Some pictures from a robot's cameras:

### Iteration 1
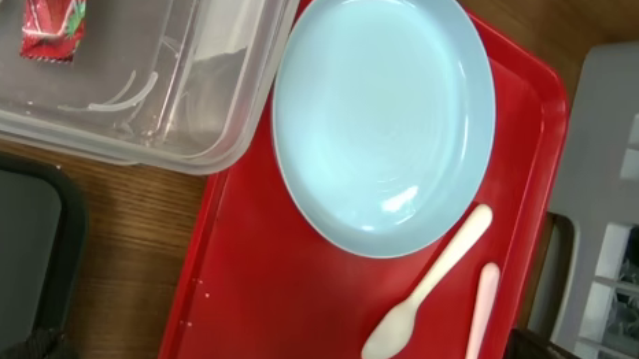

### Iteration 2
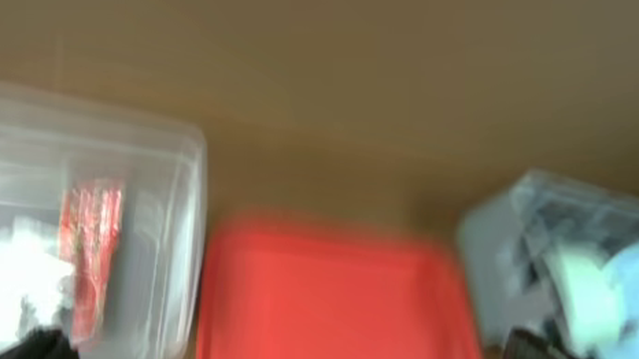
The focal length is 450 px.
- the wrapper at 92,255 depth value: 36.6 centimetres.
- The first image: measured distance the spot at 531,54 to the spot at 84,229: 34.8 centimetres.
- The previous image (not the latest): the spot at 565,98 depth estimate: 39.6 centimetres.
